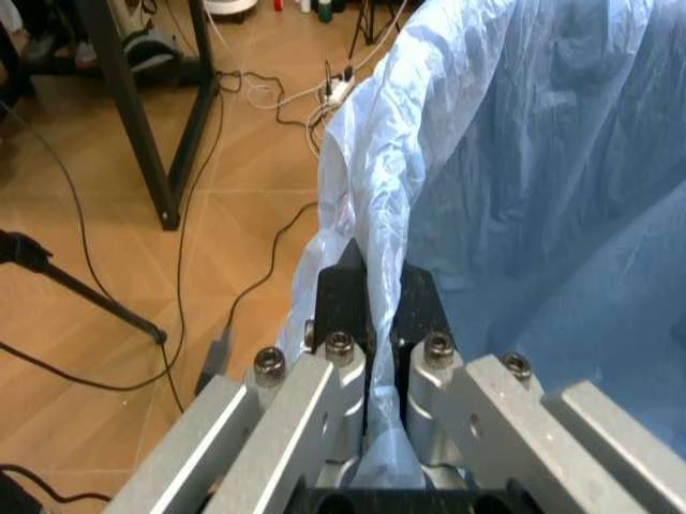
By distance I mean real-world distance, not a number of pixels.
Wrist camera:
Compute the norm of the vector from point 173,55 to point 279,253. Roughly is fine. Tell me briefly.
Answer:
Estimated: 3 ft.
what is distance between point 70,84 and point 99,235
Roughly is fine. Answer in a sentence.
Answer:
I get 3 ft.
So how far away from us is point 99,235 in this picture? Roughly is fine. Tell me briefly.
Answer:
About 4 ft.
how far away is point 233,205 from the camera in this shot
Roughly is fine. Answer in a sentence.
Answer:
I'd say 4 ft.
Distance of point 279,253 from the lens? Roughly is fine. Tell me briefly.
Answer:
Depth: 4 ft.
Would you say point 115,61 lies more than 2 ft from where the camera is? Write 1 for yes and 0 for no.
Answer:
1
